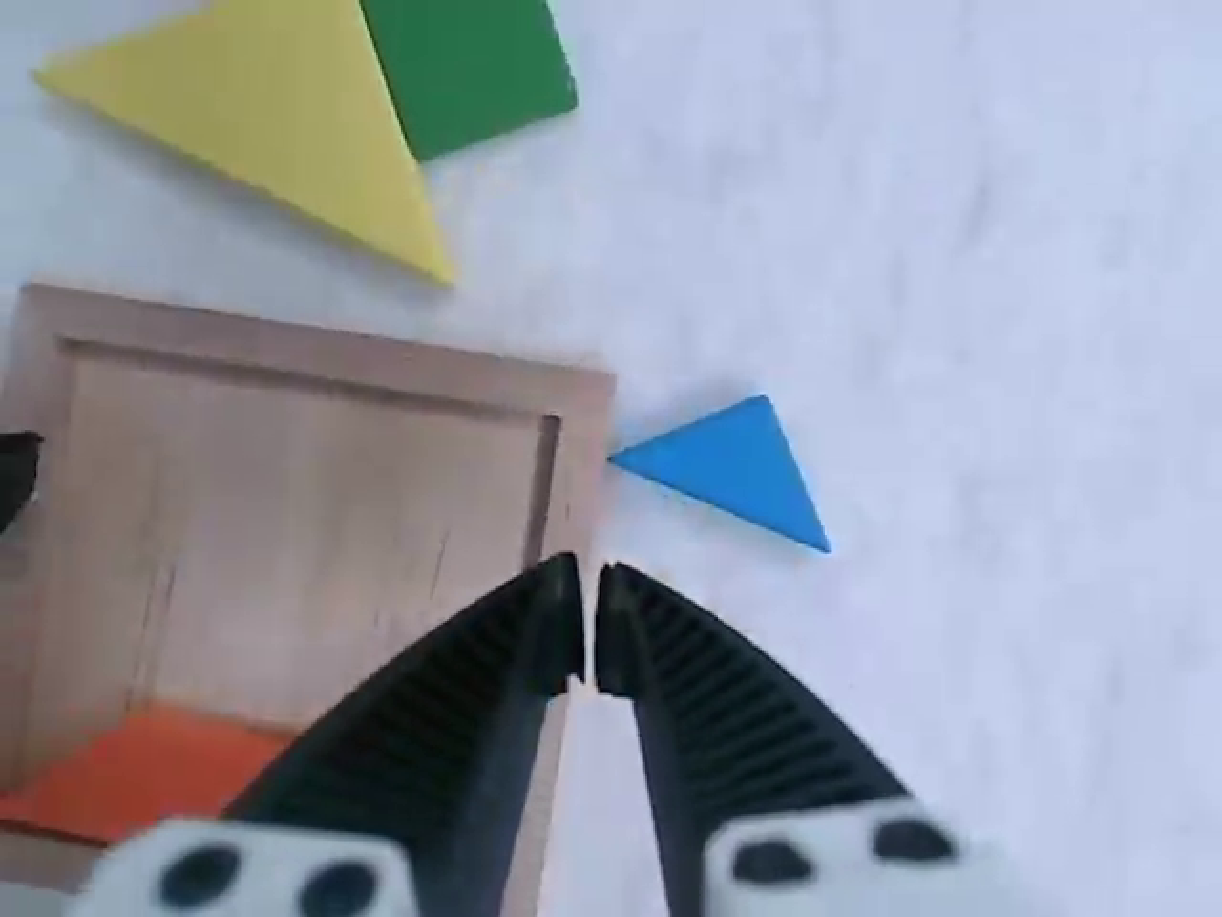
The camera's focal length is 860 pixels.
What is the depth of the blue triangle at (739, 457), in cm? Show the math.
Physical span ≈ 2.5 cm
Endpoints: (718, 508), (765, 395)
Span in pixels = √((765 − 718)² + (508 − 395)²) = 122 px
Distance from the camera = focal length × physical span ÷ span in pixels = 860 × 2.5 ÷ 122 = 17.6 cm
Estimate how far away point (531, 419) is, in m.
0.180
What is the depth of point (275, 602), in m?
0.180
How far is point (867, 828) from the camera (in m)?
0.078
